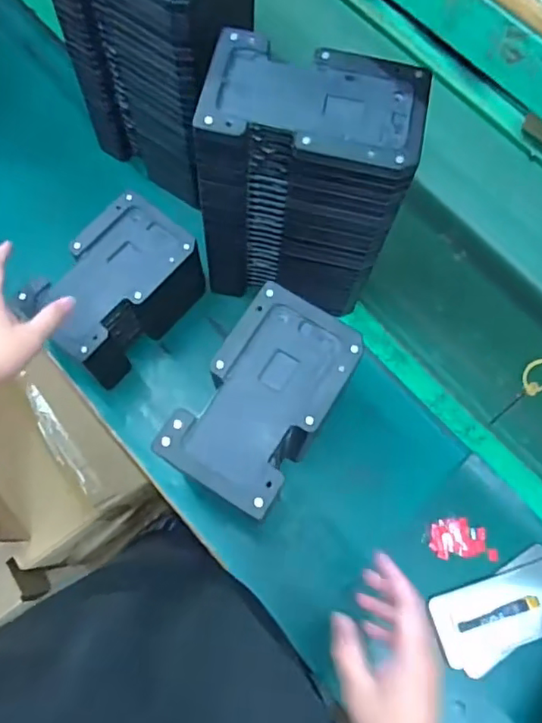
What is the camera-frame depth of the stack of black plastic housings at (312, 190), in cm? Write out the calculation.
Opposite edges: (377, 57), (324, 311)
Physical size across the line of sight ≈ 27.2 cm
Apparent size = √((377 - 324)² + (311 - 57)²) = 259 px
Focal length ≈ 570 px
Distance from the camera = focal length × physical size / apparent size = 570 × 27.2 / 259 = 59.9 cm
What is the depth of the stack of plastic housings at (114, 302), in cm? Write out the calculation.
Opposite edges: (177, 225), (59, 348)
Physical size across the line of sight ≈ 20.6 cm
Apparent size = √((177 - 59)² + (348 - 225)²) = 170 px
Distance from the camera = focal length × physical size / apparent size = 570 × 20.6 / 170 = 69.1 cm
